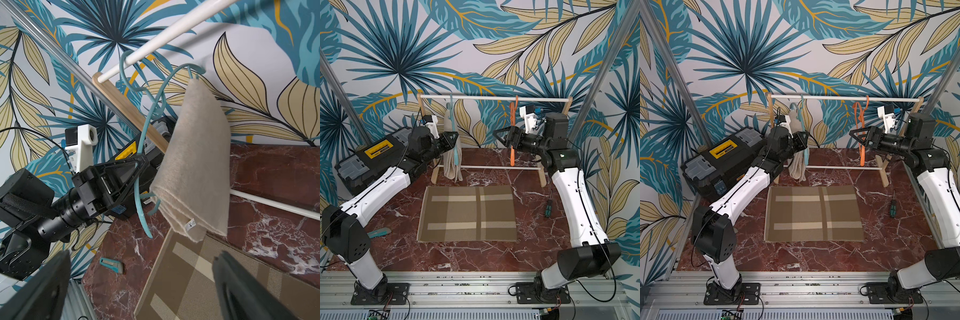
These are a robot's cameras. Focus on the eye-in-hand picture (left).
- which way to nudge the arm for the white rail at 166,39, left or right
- Right
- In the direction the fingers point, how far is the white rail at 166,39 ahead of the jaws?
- Around 181 mm
